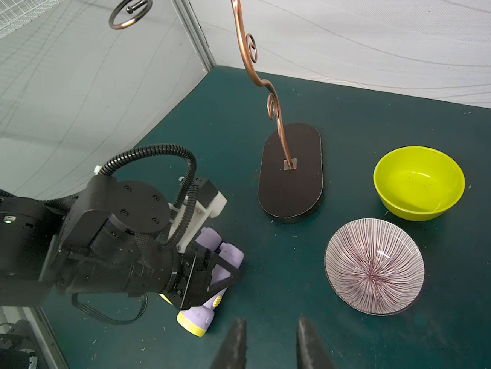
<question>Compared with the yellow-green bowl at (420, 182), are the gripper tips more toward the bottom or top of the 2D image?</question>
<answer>bottom</answer>
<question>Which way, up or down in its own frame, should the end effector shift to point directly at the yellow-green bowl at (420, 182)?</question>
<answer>down</answer>
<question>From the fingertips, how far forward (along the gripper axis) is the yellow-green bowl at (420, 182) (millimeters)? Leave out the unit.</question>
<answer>310</answer>
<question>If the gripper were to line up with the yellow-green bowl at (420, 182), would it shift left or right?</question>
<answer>right</answer>
